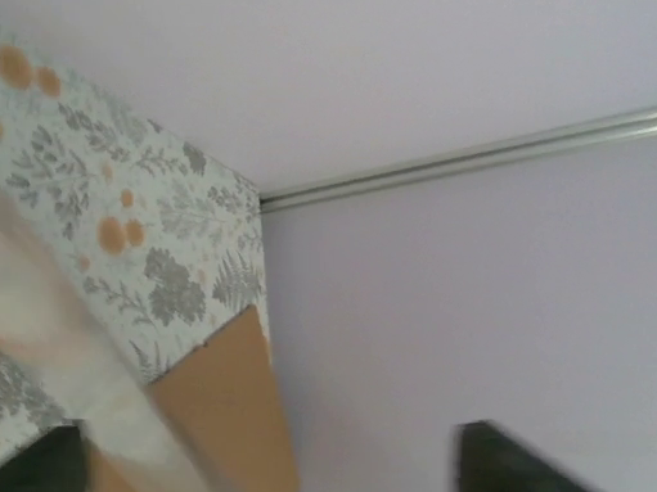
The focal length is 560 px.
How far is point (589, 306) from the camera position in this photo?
80.9 centimetres

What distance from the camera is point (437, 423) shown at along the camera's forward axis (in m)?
0.839

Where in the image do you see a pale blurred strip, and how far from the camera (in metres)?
[8, 278], 0.415 metres

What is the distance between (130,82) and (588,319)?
0.668m

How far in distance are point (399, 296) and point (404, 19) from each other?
0.464 metres

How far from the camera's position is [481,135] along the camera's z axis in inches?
32.33

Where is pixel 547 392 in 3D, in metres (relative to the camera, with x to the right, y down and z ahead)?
(0.298, 0.202, 0.806)

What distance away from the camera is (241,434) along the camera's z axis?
73.4 centimetres

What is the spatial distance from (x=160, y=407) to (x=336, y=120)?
410 mm

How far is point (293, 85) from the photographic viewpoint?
618 mm

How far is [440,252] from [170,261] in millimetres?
427

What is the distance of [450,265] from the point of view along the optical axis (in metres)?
0.871

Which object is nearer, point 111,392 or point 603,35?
point 111,392

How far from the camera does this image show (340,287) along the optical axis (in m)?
0.916

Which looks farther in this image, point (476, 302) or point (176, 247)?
point (476, 302)

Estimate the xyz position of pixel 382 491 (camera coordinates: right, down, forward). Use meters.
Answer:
(0.078, 0.367, 0.843)

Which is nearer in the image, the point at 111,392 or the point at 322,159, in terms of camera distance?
the point at 111,392

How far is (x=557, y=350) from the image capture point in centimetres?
81.1
